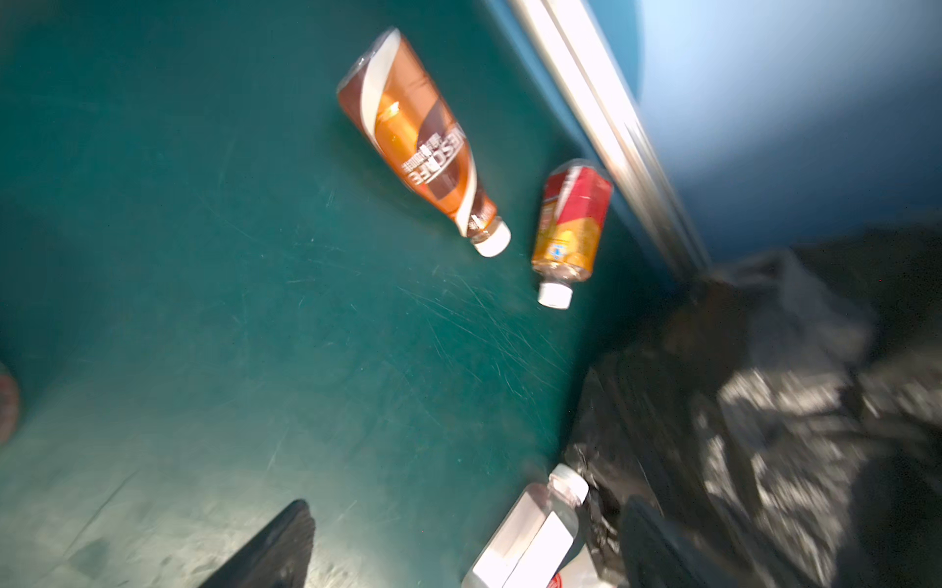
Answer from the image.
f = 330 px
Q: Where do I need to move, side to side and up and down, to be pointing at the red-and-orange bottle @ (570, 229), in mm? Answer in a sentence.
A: Depth aside, aligning with the red-and-orange bottle @ (570, 229) needs a move of 105 millimetres right and 18 millimetres up.
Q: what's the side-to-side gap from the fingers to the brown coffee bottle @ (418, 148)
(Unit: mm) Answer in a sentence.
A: Centering the tool tip on the brown coffee bottle @ (418, 148) calls for a sideways translation of 29 millimetres left.
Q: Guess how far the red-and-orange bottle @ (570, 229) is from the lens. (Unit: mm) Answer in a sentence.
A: Measured from the camera, the red-and-orange bottle @ (570, 229) is 314 millimetres away.
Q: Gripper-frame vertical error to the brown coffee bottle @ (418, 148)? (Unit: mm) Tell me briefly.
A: Move the gripper 84 millimetres up.
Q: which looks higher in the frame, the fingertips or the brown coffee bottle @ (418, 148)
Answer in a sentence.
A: In the frame, the brown coffee bottle @ (418, 148) appears higher than the fingertips.
